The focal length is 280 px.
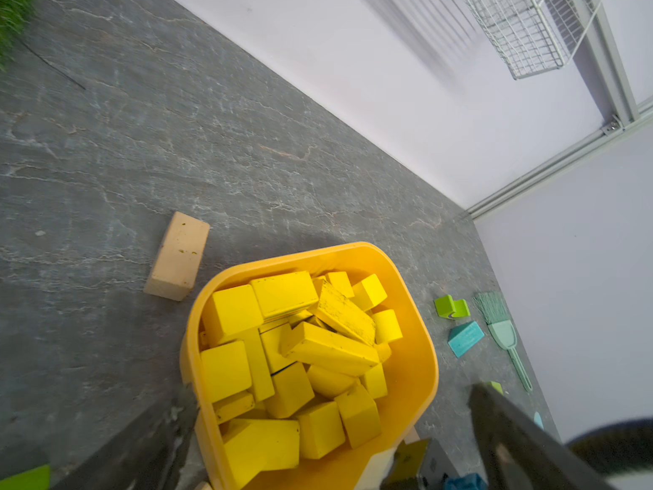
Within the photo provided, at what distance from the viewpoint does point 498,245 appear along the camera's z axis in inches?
31.86

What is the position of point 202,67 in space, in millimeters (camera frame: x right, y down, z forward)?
(-167, -223, 378)

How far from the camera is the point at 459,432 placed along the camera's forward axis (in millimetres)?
388

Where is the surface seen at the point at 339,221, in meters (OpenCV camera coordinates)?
(0.020, -0.034, 0.425)

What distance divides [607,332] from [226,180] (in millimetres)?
787

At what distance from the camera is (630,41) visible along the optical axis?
545mm

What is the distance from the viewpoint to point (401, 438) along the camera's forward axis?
0.756 feet

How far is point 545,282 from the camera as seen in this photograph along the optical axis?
0.700 m

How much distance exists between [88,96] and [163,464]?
1.023 ft

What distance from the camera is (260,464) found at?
7.09 inches

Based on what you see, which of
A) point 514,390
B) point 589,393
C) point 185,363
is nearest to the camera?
point 185,363

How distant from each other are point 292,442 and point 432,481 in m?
0.120

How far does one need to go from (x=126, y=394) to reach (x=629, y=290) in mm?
864

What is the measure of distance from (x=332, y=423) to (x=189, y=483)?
10.8 cm

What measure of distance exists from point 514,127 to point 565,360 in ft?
1.673

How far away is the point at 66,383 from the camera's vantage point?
0.566 feet

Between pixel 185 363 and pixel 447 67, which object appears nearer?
pixel 185 363

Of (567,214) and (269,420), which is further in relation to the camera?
(567,214)

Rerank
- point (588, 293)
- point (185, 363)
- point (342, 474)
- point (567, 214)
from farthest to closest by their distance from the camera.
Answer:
point (567, 214)
point (588, 293)
point (342, 474)
point (185, 363)

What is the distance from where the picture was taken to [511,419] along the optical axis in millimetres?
76

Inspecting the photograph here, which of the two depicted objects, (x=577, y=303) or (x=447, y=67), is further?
(x=577, y=303)

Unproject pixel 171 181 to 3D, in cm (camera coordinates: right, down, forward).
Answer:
(-15.2, -5.9, 27.6)

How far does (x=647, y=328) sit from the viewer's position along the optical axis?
0.560m
